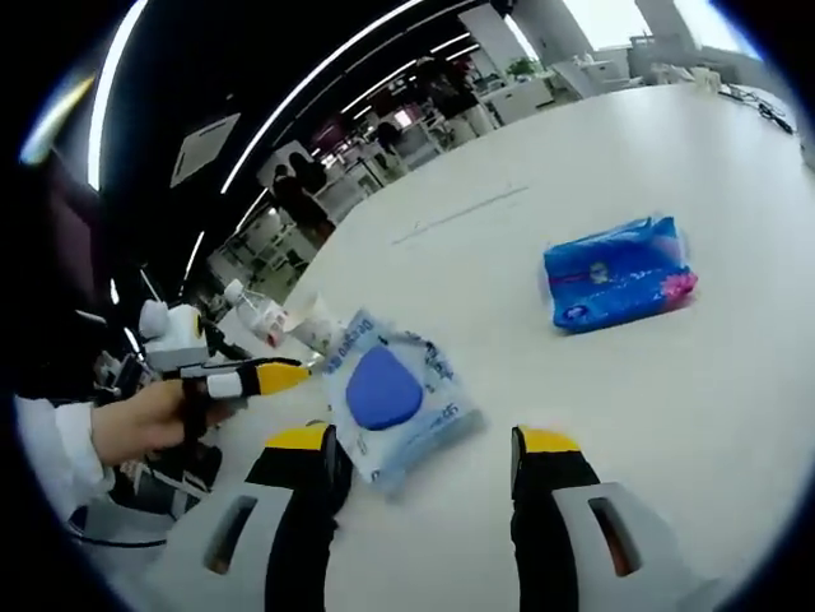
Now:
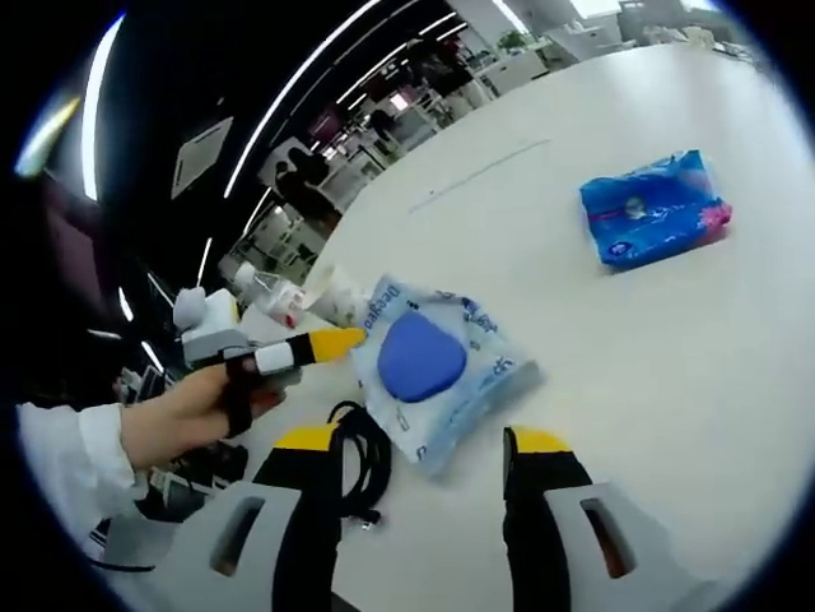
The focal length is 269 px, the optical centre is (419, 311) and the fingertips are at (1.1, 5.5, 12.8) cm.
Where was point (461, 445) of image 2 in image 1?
[412, 472]
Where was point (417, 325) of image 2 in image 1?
[384, 360]
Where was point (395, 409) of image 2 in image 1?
[357, 435]
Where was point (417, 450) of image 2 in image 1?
[371, 473]
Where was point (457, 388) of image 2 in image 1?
[412, 423]
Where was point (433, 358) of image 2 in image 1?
[394, 393]
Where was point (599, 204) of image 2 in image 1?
[562, 268]
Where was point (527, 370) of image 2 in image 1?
[472, 416]
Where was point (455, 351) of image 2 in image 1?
[414, 389]
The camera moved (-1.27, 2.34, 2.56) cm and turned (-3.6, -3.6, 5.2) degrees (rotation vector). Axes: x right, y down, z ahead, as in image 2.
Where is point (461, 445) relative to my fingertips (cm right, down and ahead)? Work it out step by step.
Match in image 1: (412, 472)
Lens distortion: too large to triangulate
Depth ~ 16.6 cm
Right of the camera ~ 2.9 cm
Down from the camera ~ 9.1 cm
From the fingertips = (right, down, depth) - fingertips = (2.9, 9.1, 16.6) - (1.1, 5.5, 12.8) = (1.8, 3.6, 3.8) cm
Between the fingers? no
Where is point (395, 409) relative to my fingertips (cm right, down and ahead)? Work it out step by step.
Match in image 1: (357, 435)
Lens distortion: small
With the camera's turn undone = (357, 435) rotated by (3.6, 3.6, -5.2) degrees = (386, 418)
Shift in x = 386 - 395 = -9 px, too small to triangulate
Depth ~ 21.6 cm
Right of the camera ~ -2.1 cm
Down from the camera ~ 8.3 cm
From the fingertips = (right, down, depth) - fingertips = (-2.1, 8.3, 21.6) - (1.1, 5.5, 12.8) = (-3.2, 2.8, 8.8) cm
Between the fingers? no
